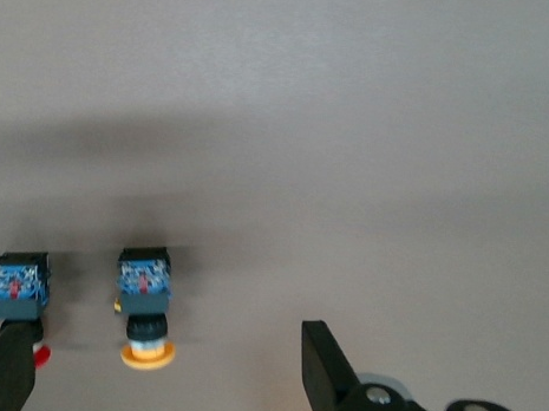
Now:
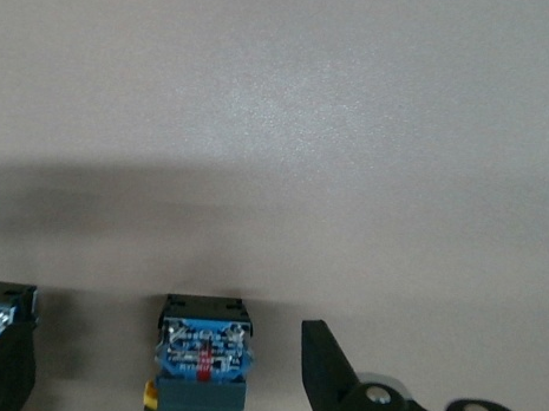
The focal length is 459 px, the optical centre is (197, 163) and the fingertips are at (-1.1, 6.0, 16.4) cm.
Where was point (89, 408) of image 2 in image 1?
[88, 315]
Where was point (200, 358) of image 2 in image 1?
[140, 281]
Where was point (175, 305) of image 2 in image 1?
[126, 254]
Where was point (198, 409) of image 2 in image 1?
[145, 307]
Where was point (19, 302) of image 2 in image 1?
[39, 263]
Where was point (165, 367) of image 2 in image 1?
[123, 288]
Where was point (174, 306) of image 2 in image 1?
[125, 255]
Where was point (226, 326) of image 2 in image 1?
[152, 262]
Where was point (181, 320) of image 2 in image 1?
[127, 262]
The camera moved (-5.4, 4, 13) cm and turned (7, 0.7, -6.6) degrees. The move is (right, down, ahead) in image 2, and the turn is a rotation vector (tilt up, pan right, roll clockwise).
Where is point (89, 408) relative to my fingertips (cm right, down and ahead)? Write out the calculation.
In image 1: (88, 315)
Lens distortion: small
Corrected for the turn = (88, 315) rotated by (-7, -0.7, 6.6) degrees = (56, 366)
Parallax in y = 366 − 408 = -42 px
Pixels from centre = 366 − 163 = 203 px
Depth = (focal length × move down − pixels from centre × move ahead) ÷ parallax = (459 × 4 − 203 × 13) ÷ (-42) = (1836 − 2639) ÷ (-42) = -803 ÷ (-42) = 19.1 cm
Right of the camera = (x − centre x) × depth ÷ focal length = (89 − 197) × 19.1 ÷ 459 = -4.5 cm
Down from the camera = (y − centre y) × depth ÷ focal length = (408 − 163) × 19.1 ÷ 459 = 10.2 cm
Offset = (right, down, depth) − fingertips = (-4.5, 10.2, 19.1) − (-1.1, 6.0, 16.4) = (-3.4, 4.2, 2.7) cm
Is that point where the fingertips would close? no
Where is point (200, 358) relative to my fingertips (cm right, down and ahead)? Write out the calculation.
In image 1: (140, 281)
Lens distortion: small
Corrected for the turn = (140, 281) rotated by (-7, -0.7, 6.6) degrees = (115, 335)
Parallax in x = 115 − 200 = -85 px
Pixels from centre = 115 − 197 = -82 px
Depth = (focal length × move right − pixels from centre × move ahead) ÷ parallax = (459 × (-5.4) − (-82) × 13) ÷ (-85) = (-2478.6 − (-1066)) ÷ (-85) = -1412.6 ÷ (-85) = 16.6 cm
Right of the camera = (x − centre x) × depth ÷ focal length = (200 − 197) × 16.6 ÷ 459 = 0.1 cm
Down from the camera = (y − centre y) × depth ÷ focal length = (358 − 163) × 16.6 ÷ 459 = 7.1 cm
Offset = (right, down, depth) − fingertips = (0.1, 7.1, 16.6) − (-1.1, 6.0, 16.4) = (1.2, 1.1, 0.2) cm
Is that point where the fingertips would close? maybe
